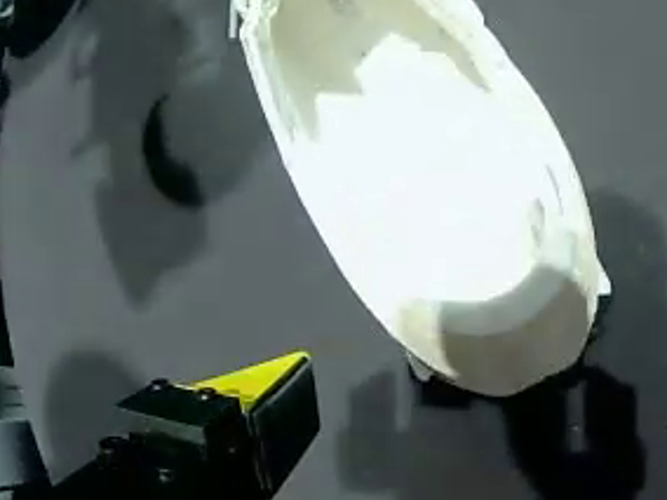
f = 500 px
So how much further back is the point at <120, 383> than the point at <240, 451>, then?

approx. 0.202 meters

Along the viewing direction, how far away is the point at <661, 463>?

approx. 0.173 meters

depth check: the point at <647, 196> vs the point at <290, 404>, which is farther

the point at <647, 196>

